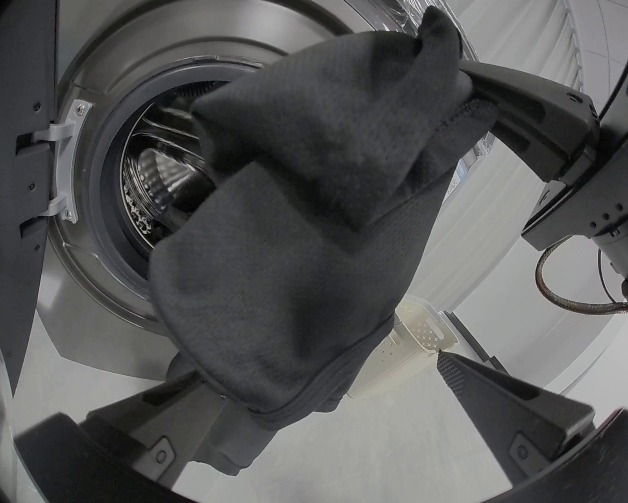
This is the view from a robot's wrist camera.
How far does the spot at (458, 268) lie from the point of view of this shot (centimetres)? Its depth is about 138.7 centimetres.
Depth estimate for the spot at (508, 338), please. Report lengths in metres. It's 1.427 metres away.
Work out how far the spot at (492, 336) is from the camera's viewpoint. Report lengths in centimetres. Looks like 155.7 centimetres.
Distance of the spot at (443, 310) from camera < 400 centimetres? yes
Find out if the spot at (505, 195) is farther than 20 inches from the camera yes
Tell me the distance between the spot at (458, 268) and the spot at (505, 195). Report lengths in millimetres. Best guess: 671 millimetres.
